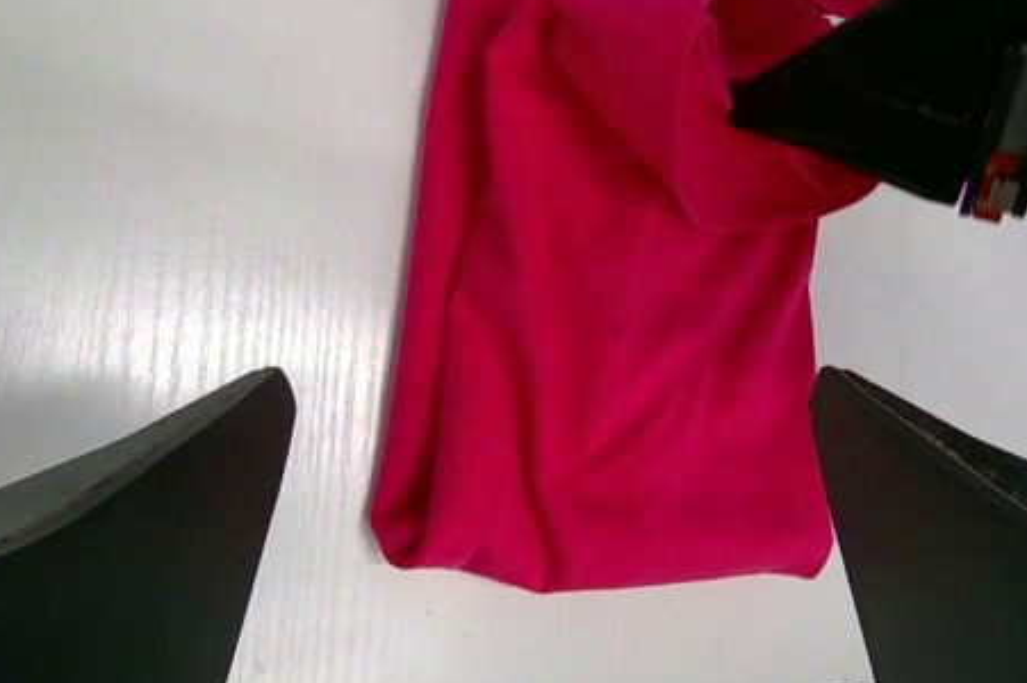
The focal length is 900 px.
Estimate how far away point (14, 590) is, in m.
0.075
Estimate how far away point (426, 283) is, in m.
0.266
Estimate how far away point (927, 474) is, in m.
0.104
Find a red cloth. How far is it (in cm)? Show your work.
Position in the image: (602, 426)
Edge pixels: (426, 123), (866, 180)
Size in pixels = √((866 - 426)² + (180 - 123)²) = 444 px
Physical size ≈ 14.8 cm
Depth = focal length × physical size / size in pixels = 900 × 14.8 / 444 = 30.0 cm
